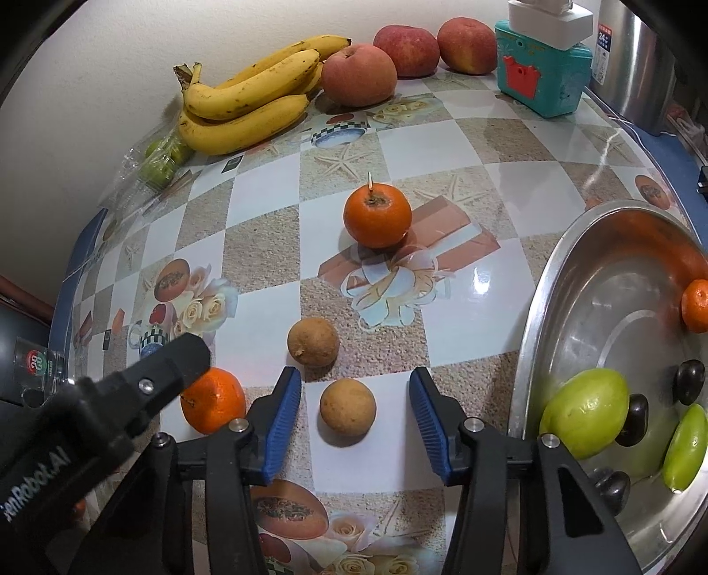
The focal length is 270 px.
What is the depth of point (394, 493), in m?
0.11
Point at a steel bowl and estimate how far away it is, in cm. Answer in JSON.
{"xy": [581, 308], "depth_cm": 10.7}
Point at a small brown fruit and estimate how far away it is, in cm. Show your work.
Position in the image: (313, 340)
Opposite edges: (287, 342), (339, 342)
Apparent size = 339 - 287 = 52 px
Physical size ≈ 2.5 cm
Distance from the camera = focal length * physical size / apparent size = 270 * 2.5 / 52 = 13.0 cm
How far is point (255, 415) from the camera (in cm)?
8.3
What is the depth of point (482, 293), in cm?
12.8
